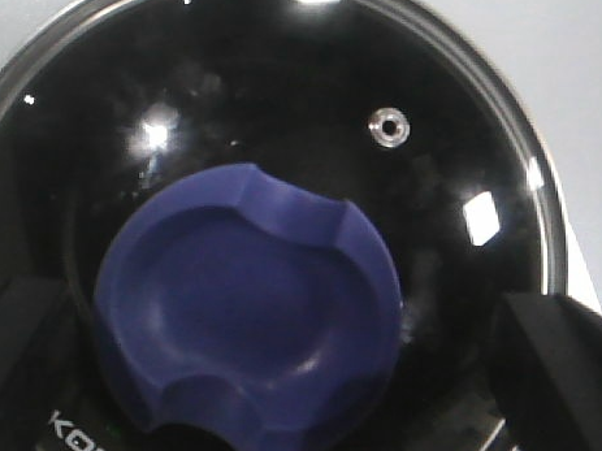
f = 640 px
Q: Please determine how far apart the spot at pixel (183, 113) and the spot at pixel (228, 394) are. In m, please.
A: 0.072 meters
Q: Distance of the spot at pixel (142, 12) from the lens? In m, please.
A: 0.157 meters
Q: The spot at pixel (185, 167) vs the spot at pixel (228, 394), which is nearer the lens?
A: The spot at pixel (228, 394)
Q: Give me the range from the camera to the spot at pixel (183, 113). In m, please.
A: 0.159 meters
Q: From where this photo was taken, how far away is the spot at pixel (340, 102)? In m, please.
A: 0.161 meters
Q: What's the range from the camera to the spot at pixel (328, 280)? In m, please.
A: 0.122 meters
Q: How far apart are the spot at pixel (142, 12) and the spot at pixel (185, 167) in real space, point to point? In m, please.
A: 0.040 meters
